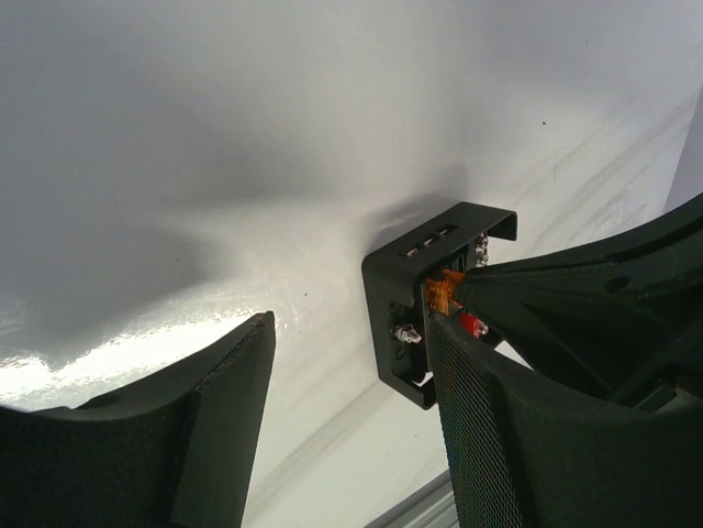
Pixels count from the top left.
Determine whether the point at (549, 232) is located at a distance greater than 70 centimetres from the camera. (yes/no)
No.
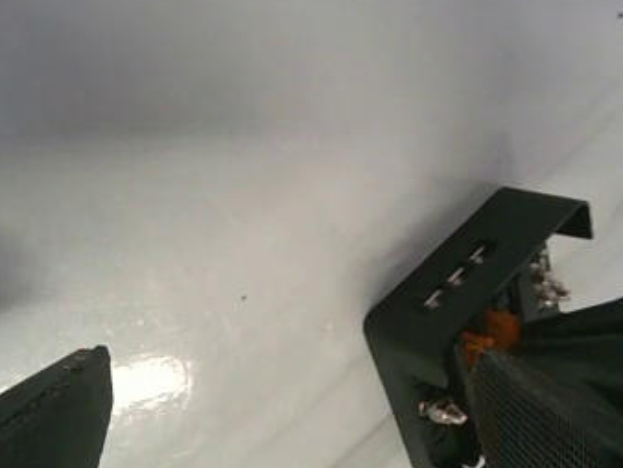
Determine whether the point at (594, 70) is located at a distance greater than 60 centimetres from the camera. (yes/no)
No.
